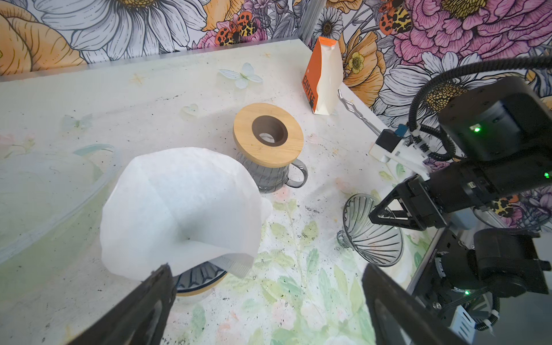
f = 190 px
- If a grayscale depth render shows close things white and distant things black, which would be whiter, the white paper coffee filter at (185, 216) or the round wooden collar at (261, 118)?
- the white paper coffee filter
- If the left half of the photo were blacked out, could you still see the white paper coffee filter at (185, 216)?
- no
